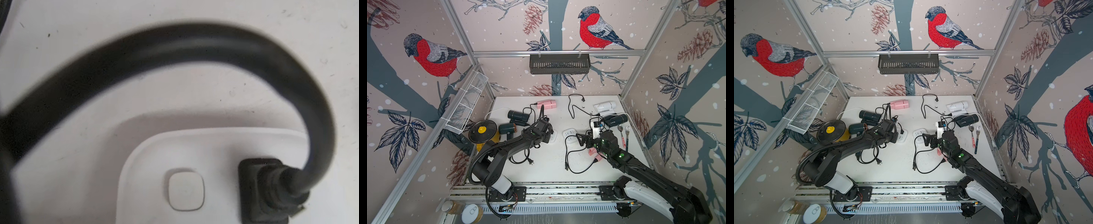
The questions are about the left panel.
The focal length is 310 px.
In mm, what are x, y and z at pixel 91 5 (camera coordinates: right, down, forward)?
(-49, -55, 189)

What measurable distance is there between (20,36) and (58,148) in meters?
0.07

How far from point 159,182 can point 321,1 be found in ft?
0.45

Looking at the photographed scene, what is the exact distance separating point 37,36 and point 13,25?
1.5 cm

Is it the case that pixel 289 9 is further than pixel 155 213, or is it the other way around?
pixel 289 9

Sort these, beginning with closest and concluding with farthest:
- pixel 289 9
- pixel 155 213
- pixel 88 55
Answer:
pixel 88 55 < pixel 155 213 < pixel 289 9

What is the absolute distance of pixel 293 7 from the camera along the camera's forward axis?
0.607 feet

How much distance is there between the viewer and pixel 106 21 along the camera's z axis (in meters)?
0.18

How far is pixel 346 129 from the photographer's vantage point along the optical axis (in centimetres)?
16.0

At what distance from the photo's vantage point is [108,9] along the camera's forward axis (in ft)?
0.62

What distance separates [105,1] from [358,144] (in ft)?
0.52

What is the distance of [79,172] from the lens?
157mm

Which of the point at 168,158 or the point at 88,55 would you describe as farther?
the point at 168,158

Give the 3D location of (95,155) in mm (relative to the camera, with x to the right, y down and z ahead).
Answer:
(-43, 22, 160)

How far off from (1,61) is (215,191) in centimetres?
13.6

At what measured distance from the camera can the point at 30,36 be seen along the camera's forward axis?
183 millimetres

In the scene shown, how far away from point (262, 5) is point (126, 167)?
0.12 m

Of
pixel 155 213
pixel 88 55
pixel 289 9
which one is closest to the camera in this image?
pixel 88 55

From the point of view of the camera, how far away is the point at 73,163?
0.16 m

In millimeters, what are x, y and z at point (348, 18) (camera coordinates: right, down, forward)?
(96, -48, 182)

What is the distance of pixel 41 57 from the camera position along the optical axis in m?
0.18

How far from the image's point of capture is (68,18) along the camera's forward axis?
0.19 meters
